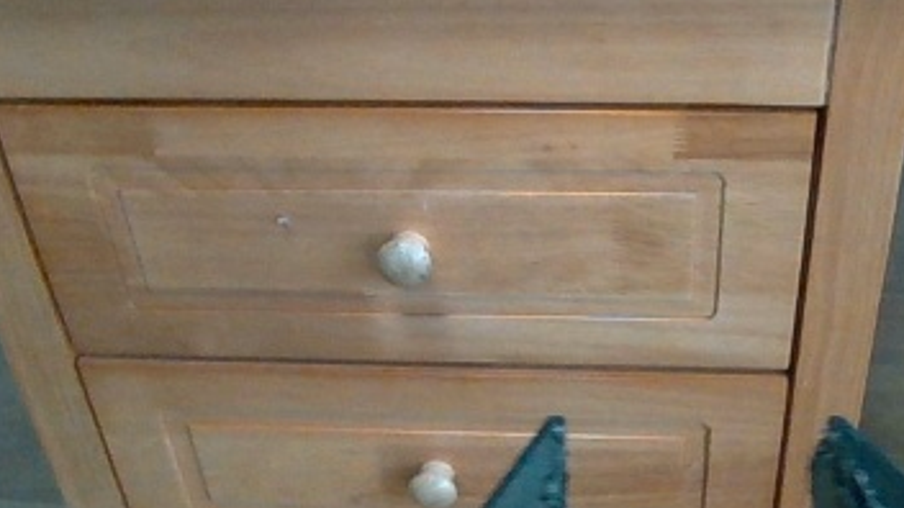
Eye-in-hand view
How far past the fingertips, in the pointing direction, is the round knob seen at column 401, row 257?
318 millimetres
How far past the fingertips, in the pointing direction, is the drawer seen at column 204, row 232?
341 millimetres
lateral offset of the drawer seen at column 204, row 232 from the gripper fingers?
195 millimetres left
